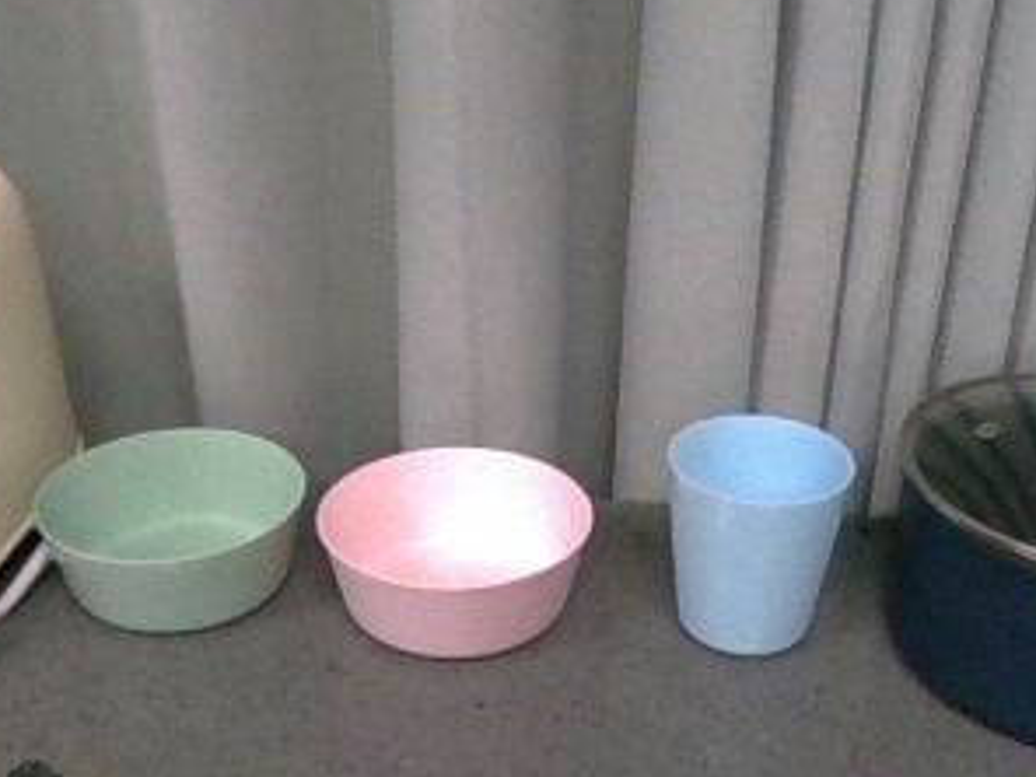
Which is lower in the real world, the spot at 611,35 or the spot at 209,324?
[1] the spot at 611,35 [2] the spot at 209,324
[2] the spot at 209,324
